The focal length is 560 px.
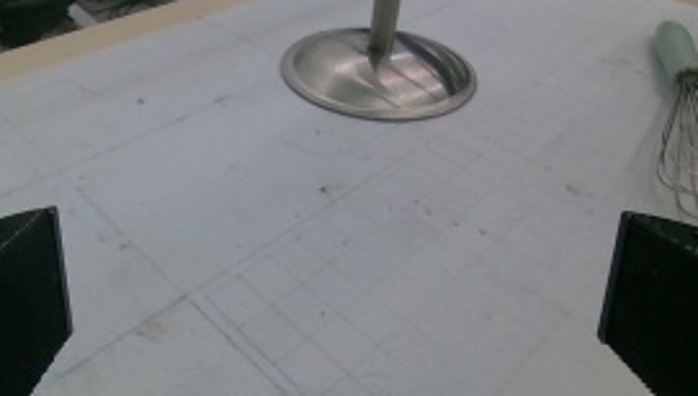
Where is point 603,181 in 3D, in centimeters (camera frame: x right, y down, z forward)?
(15.2, -1.0, 35.9)

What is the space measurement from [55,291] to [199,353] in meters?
0.161

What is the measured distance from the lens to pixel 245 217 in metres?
0.301

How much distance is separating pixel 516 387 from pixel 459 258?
0.239 ft

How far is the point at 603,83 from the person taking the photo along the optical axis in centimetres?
45.8

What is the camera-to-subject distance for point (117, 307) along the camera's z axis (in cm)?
24.5

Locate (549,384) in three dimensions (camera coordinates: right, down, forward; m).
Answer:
(0.082, 0.078, 0.244)

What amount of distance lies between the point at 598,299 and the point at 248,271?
0.555 feet

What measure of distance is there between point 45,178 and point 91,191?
32 millimetres

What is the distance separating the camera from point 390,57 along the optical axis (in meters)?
0.440

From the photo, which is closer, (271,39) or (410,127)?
(410,127)

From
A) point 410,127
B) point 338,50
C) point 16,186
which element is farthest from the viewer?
point 338,50

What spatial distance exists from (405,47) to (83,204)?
0.286 meters

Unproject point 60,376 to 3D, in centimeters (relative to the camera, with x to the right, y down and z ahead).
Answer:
(-11.8, 7.4, 21.5)

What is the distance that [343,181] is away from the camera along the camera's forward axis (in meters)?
0.333

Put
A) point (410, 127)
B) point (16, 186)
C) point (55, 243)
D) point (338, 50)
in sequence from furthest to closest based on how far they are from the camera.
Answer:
point (338, 50) > point (410, 127) > point (16, 186) > point (55, 243)

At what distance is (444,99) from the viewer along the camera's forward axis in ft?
1.351

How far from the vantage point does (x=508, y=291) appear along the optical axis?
0.281m

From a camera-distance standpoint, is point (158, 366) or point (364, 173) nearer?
point (158, 366)

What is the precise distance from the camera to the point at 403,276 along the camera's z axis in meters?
0.281

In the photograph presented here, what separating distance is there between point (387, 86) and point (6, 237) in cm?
36.3

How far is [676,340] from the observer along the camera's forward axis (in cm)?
8.5

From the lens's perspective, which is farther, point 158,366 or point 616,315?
point 158,366
